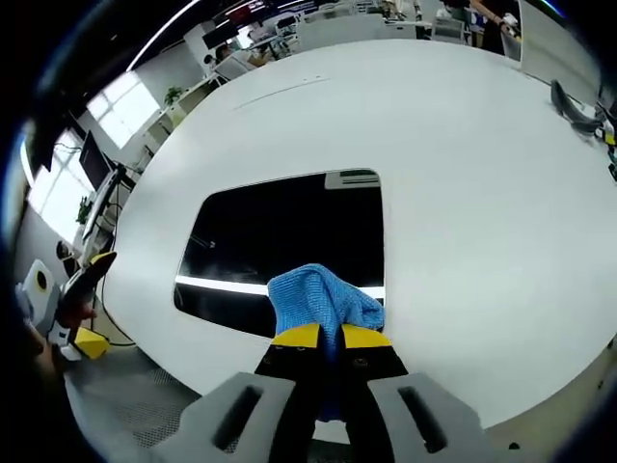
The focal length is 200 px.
Is point <262, 149> farther from the camera than point <241, 313>? True or false? -> true
I need to know which of point <438, 327> and point <360, 119> is farther from the camera. -> point <360, 119>
Kindly provide the distance between point <179, 90> and point <360, 119>. Roughly is fine. -> 4841 millimeters
Determine whether point <407, 351> or point <179, 90> is closer to the camera. -> point <407, 351>
please estimate depth for point <207, 262>
Roughly is fine. -> 194 millimeters
How much is the distance from point <207, 262> to point <407, 351>? Roughly is fine. -> 204 millimeters
how far is it point <438, 327> to point <241, 313>
Roughly is fine. -> 156 millimeters
